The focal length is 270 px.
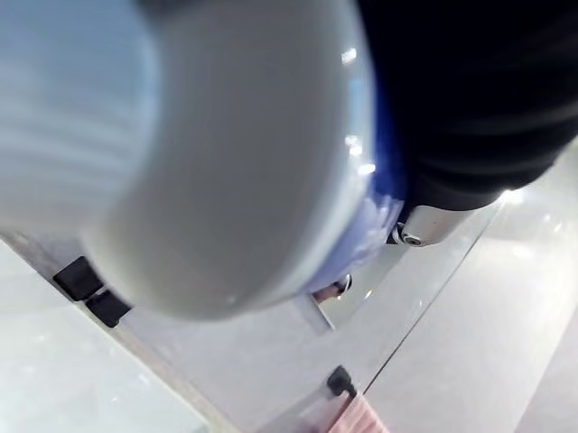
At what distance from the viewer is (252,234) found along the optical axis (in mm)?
68

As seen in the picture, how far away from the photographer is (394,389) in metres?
0.69

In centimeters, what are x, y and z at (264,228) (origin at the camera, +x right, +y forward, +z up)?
(-0.8, 6.7, -0.1)

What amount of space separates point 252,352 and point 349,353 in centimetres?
24.3

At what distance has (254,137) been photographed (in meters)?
0.06

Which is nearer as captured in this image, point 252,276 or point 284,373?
point 252,276

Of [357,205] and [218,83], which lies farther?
[357,205]

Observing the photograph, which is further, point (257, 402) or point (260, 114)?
point (257, 402)

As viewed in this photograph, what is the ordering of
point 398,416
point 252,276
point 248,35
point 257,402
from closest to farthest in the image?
point 248,35
point 252,276
point 257,402
point 398,416

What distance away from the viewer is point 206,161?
68 millimetres

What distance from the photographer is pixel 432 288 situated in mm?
799

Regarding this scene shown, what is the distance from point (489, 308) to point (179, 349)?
0.93 m

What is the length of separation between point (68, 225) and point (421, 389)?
883 mm

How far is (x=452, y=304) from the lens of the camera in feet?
2.68

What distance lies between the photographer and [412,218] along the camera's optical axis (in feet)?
0.45

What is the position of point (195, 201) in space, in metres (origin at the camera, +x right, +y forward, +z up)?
(-0.026, 0.070, 0.006)

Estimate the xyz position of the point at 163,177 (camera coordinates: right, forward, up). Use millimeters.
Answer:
(-35, 72, 13)

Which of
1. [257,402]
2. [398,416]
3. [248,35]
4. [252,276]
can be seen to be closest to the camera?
[248,35]

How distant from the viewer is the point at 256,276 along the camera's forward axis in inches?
3.26

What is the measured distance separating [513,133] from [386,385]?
767 millimetres

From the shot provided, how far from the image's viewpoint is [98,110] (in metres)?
0.07
